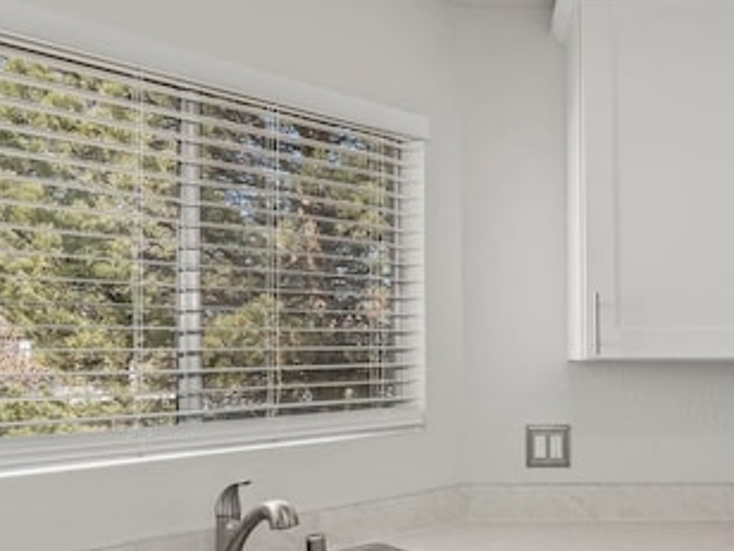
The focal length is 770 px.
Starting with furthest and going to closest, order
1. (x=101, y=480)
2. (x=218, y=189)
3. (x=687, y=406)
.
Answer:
1. (x=687, y=406)
2. (x=218, y=189)
3. (x=101, y=480)

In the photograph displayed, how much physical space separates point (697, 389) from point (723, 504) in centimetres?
33

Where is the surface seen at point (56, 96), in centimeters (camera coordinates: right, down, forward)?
(-63, -36, 161)

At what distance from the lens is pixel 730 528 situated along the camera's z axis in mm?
2055

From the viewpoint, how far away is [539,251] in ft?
7.38

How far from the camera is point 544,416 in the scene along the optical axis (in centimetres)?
220

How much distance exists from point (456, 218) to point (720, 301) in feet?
2.45

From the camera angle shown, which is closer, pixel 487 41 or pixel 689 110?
pixel 689 110

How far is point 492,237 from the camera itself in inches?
89.2

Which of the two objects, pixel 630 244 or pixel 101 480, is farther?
pixel 630 244

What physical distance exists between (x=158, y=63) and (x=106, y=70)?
110 mm

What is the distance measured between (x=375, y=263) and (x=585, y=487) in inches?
34.6

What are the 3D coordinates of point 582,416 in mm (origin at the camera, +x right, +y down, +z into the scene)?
(622, 408, 2195)

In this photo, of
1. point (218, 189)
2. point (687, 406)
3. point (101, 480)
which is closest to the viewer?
point (101, 480)

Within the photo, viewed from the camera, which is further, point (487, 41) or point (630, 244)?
point (487, 41)

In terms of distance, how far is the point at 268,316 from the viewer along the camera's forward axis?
1.88m

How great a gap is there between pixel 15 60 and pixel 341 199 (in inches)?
32.9

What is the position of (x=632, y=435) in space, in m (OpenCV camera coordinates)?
(0.77, 0.46, 2.18)

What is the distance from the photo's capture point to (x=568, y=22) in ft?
6.88

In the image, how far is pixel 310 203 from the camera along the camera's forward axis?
2000 mm

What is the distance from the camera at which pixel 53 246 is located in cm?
154

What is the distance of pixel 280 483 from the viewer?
180 cm

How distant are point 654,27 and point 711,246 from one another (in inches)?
22.0
